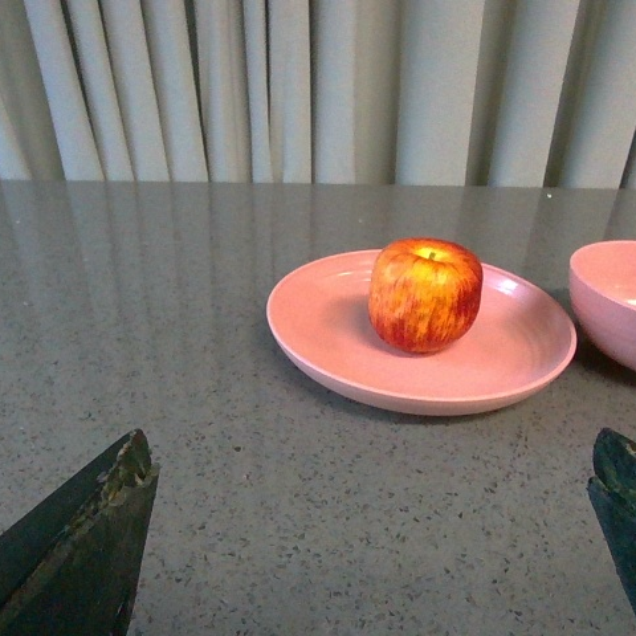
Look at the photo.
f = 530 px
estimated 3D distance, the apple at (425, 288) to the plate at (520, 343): 9.1 centimetres
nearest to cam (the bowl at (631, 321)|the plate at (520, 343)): the bowl
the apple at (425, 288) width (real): 6.5 centimetres
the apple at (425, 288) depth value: 29.8 centimetres
